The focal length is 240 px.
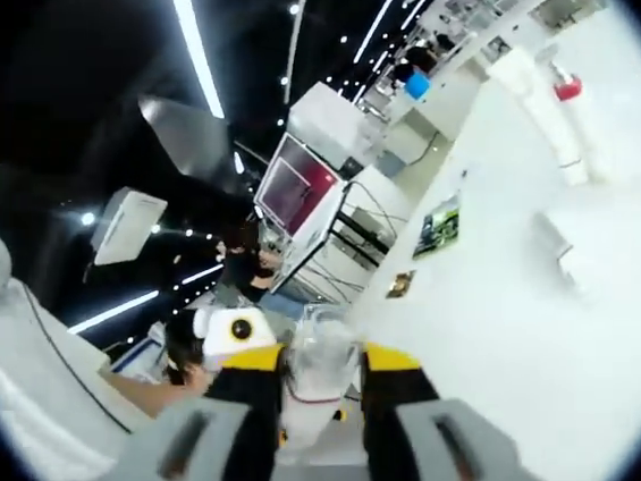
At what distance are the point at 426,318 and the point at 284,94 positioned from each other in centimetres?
481.0

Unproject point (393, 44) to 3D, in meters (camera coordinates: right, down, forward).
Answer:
(1.796, -4.839, 4.183)

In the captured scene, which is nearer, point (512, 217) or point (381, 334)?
point (512, 217)

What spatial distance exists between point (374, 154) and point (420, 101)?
6.620ft

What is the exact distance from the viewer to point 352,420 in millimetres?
273

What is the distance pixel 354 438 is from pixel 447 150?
333.8 centimetres

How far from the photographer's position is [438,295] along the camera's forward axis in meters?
0.330

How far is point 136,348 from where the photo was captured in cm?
346.6

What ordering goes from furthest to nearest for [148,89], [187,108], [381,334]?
[148,89], [187,108], [381,334]

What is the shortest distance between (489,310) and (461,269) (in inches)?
4.08

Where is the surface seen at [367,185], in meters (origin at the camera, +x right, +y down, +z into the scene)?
(0.423, -0.500, 2.096)

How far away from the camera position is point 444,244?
1.304 feet

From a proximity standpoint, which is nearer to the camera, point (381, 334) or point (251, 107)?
point (381, 334)

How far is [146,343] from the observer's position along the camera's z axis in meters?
3.741

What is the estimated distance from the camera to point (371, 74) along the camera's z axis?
185.85 inches

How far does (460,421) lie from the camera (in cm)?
4.4

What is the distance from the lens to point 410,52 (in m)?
3.484
